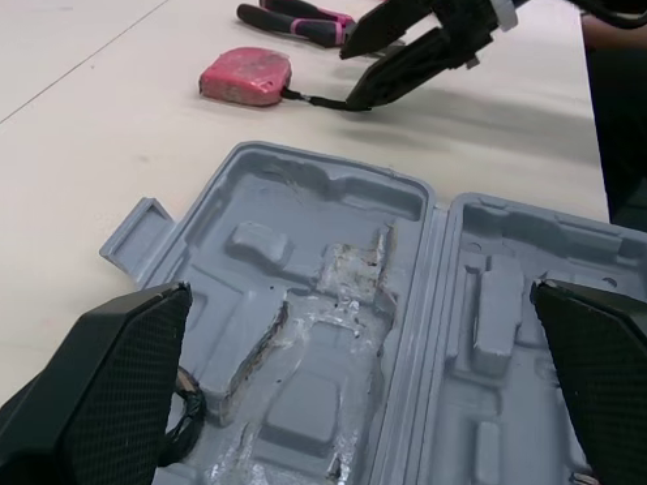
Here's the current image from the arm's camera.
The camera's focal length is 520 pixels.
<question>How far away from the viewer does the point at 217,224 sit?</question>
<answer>approx. 27 centimetres</answer>
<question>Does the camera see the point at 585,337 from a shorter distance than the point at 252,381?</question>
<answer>yes</answer>
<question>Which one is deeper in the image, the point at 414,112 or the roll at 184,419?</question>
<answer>the point at 414,112</answer>
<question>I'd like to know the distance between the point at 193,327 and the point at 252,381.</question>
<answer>approx. 4 centimetres</answer>
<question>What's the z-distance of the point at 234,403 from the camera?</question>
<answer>approx. 20 centimetres</answer>
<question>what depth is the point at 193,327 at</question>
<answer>approx. 22 centimetres</answer>
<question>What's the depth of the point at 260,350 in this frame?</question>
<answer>approx. 22 centimetres</answer>
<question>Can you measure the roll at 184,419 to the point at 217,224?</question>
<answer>approx. 11 centimetres</answer>
